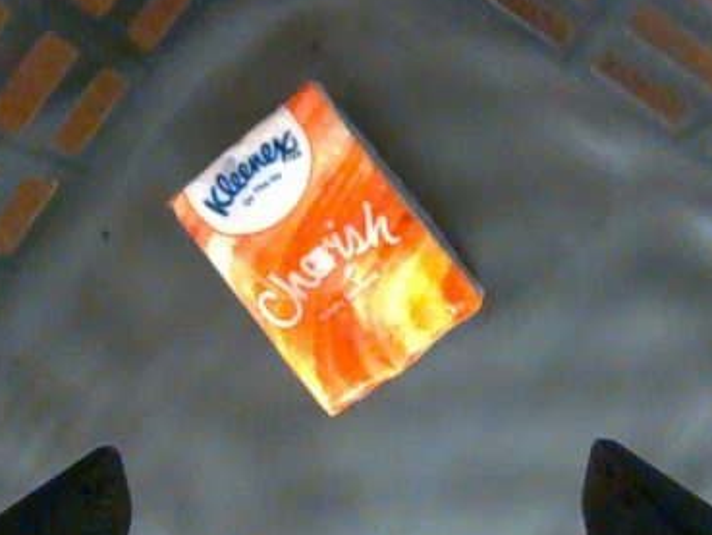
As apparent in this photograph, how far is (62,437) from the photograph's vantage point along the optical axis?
20.7 cm

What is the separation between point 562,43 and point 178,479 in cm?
17.3

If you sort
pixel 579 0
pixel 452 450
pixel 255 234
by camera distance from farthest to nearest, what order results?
1. pixel 452 450
2. pixel 255 234
3. pixel 579 0

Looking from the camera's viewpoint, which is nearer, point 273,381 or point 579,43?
point 579,43

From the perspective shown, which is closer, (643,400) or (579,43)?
(579,43)

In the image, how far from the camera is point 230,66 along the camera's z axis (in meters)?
0.193

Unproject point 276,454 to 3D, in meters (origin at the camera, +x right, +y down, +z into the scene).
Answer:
(-0.025, 0.059, 0.197)

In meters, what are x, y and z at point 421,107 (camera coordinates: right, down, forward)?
(0.019, -0.047, 0.184)

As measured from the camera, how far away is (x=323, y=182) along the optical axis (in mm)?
165

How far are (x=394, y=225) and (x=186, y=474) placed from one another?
4.24 inches

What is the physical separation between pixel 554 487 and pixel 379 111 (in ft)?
0.404

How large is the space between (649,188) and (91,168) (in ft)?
0.537

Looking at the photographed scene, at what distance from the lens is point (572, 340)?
18.4 cm

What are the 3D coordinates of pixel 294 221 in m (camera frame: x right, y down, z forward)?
(-0.016, -0.012, 0.167)

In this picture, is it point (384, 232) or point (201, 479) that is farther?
point (201, 479)

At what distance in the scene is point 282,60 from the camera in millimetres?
192

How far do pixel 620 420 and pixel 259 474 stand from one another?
110 millimetres

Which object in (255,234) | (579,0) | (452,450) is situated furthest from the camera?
(452,450)

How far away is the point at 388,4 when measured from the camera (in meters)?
0.181

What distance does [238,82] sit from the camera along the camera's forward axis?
0.640 feet

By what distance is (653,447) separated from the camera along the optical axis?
0.181 meters

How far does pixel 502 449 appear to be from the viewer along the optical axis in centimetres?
18.7

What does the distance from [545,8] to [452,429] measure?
0.120 m
